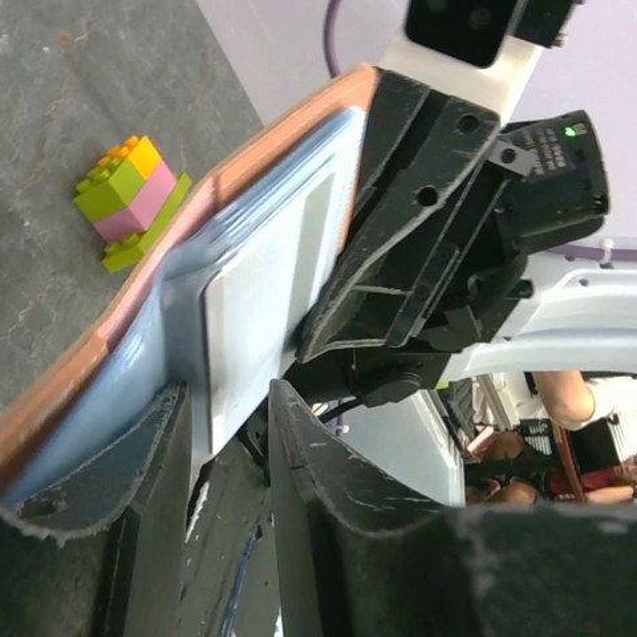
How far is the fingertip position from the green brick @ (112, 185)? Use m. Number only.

0.226

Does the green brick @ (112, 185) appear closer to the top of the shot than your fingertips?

yes

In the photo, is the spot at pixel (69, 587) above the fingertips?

no

